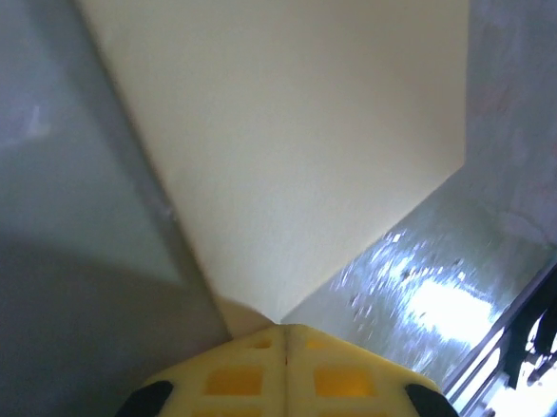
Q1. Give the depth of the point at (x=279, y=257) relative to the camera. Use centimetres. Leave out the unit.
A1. 8.5

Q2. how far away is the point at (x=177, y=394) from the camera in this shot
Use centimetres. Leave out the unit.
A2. 6.2

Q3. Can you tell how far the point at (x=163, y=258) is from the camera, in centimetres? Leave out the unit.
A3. 6.7

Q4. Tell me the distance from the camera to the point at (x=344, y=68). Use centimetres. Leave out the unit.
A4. 8.0

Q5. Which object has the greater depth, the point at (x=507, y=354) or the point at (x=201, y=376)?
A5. point at (x=507, y=354)

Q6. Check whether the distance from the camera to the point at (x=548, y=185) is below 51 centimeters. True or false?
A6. true

